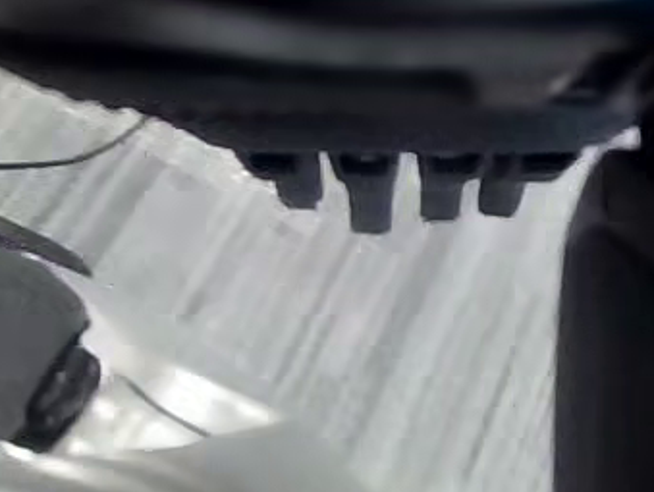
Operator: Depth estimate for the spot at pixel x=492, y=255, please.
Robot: 63.7 centimetres
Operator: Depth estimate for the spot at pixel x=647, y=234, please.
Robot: 5.4 centimetres
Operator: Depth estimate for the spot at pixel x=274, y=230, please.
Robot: 60.2 centimetres
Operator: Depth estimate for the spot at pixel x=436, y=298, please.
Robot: 61.7 centimetres
